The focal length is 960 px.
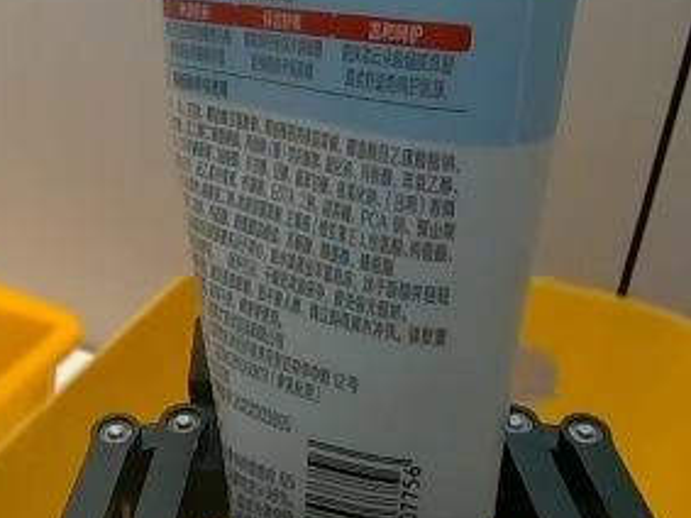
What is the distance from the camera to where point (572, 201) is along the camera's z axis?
1.407 feet

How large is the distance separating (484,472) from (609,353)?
281 mm

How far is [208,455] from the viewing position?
0.495 ft

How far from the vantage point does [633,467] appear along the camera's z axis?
402 millimetres

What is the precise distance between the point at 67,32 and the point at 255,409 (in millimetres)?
355

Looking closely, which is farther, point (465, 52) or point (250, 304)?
point (250, 304)

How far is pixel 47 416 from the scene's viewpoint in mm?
271

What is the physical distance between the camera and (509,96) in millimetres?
108

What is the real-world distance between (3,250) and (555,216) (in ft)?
0.931

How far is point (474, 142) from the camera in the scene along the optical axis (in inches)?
4.34

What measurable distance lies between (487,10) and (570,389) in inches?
12.71

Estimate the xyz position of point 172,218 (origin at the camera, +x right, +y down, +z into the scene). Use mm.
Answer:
(-86, -20, 472)

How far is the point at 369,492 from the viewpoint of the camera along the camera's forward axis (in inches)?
5.18

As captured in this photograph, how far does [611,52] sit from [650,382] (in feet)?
0.442

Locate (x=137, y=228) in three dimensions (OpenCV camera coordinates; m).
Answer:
(-0.105, -0.016, 0.479)

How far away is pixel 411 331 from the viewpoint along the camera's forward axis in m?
0.122

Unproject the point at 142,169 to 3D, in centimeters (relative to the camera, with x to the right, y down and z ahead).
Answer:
(-10.0, -4.4, 46.5)

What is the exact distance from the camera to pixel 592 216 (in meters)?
0.430

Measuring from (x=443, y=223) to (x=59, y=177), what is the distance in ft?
1.298
